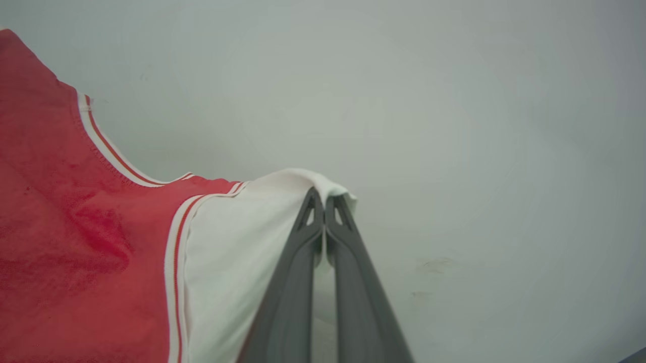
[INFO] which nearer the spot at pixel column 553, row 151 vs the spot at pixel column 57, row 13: The spot at pixel column 553, row 151
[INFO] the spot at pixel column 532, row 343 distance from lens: 0.569m
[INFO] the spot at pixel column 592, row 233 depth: 0.443m
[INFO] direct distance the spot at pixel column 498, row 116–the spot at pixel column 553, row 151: 0.116m
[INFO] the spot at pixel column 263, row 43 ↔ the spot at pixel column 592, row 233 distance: 0.714m
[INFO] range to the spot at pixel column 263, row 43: 0.436m
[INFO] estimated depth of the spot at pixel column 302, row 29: 0.416m
